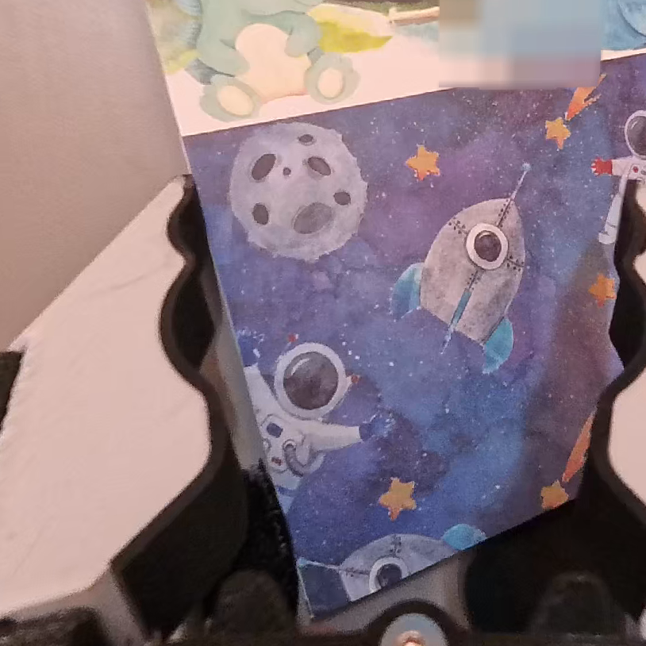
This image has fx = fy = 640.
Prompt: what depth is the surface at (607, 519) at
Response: 7.2 centimeters

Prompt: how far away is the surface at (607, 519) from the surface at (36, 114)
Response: 14.1 centimeters

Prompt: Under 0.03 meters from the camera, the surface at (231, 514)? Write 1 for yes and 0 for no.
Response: 0

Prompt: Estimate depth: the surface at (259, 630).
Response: 6.2 centimeters

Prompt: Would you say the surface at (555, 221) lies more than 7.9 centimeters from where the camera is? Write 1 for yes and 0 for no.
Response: 1

